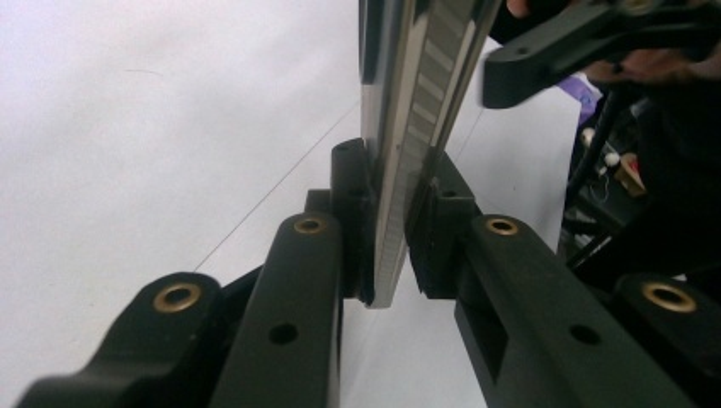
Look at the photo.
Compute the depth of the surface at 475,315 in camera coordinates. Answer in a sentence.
From the lens, the surface at 475,315 is about 81 mm away.

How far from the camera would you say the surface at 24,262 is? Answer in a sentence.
From the viewpoint of this photo, the surface at 24,262 is 156 mm away.

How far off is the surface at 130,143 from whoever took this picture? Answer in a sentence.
The photo places the surface at 130,143 at a depth of 201 mm.

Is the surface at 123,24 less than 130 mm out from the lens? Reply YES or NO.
NO

